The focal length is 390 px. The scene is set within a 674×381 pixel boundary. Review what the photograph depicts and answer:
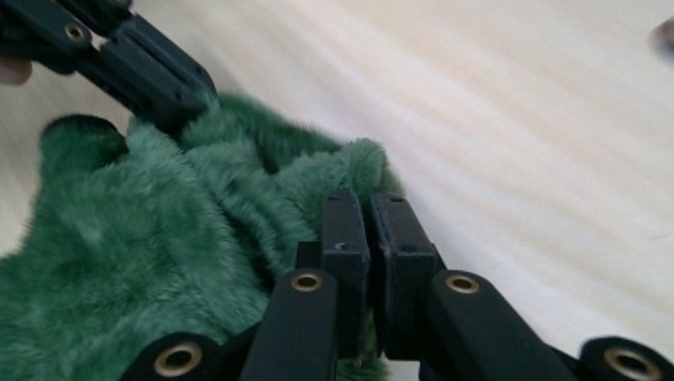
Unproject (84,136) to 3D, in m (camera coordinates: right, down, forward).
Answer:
(-0.097, -0.021, 0.145)

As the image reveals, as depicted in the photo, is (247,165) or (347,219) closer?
(347,219)

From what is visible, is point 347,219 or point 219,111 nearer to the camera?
point 347,219

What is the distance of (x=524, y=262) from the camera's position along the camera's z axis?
0.164 meters

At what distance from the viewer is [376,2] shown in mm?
254

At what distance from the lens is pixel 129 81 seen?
13.3 cm

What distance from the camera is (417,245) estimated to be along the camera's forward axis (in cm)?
7.7

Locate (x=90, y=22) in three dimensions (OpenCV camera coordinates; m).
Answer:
(-0.091, -0.062, 0.138)

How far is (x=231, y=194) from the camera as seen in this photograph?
0.113 meters

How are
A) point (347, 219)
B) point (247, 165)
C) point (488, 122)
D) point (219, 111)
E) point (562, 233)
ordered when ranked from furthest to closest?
point (488, 122) > point (562, 233) > point (219, 111) > point (247, 165) > point (347, 219)

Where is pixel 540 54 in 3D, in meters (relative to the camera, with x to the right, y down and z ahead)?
(0.116, -0.078, 0.225)

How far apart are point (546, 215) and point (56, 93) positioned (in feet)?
0.900

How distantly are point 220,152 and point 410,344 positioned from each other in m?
0.084

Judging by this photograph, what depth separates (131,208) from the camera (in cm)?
10.6

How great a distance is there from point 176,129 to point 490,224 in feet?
0.450

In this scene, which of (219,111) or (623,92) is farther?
(623,92)

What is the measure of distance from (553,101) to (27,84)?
0.999 ft

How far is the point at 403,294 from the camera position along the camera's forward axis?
75mm

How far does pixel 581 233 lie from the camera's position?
170 mm

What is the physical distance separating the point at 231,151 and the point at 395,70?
12.9cm

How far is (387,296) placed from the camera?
2.97 inches

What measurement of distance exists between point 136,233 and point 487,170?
0.152m

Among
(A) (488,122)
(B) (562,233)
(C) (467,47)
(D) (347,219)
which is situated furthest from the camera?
(C) (467,47)
